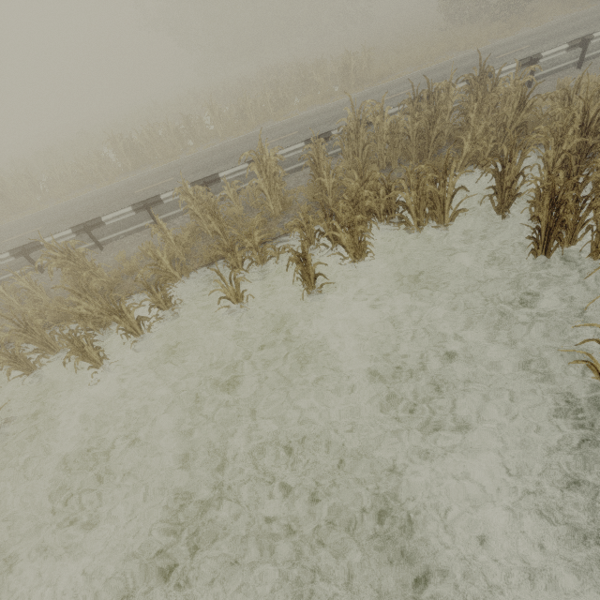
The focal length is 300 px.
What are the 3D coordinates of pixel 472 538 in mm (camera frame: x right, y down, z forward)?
(1900, 2620, 3295)

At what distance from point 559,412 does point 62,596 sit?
6.93m

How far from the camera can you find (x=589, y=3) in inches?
748

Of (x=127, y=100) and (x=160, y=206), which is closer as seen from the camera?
(x=160, y=206)

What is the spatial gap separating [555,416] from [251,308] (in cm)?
570

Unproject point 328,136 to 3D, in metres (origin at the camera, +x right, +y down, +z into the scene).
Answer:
(0.96, -5.50, 10.08)

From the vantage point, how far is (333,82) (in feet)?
66.4

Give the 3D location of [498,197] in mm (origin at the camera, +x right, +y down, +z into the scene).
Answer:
(4146, -2147, 6273)

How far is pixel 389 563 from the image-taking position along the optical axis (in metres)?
3.38

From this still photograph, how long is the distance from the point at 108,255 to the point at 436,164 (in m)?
10.1

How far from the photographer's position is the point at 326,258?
7.89m

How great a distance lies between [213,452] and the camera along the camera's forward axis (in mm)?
4879

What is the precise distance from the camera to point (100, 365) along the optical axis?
20.4 feet

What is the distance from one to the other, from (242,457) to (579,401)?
4716 millimetres

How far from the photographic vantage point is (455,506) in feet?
11.6

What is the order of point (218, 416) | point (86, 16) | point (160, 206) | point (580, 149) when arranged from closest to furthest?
point (218, 416)
point (580, 149)
point (160, 206)
point (86, 16)

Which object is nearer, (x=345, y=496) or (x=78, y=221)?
(x=345, y=496)

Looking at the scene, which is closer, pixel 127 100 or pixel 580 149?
pixel 580 149

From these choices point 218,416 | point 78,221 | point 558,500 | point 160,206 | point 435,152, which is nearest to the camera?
point 558,500

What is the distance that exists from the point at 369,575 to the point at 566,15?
29293 mm

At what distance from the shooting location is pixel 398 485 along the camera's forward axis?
387cm
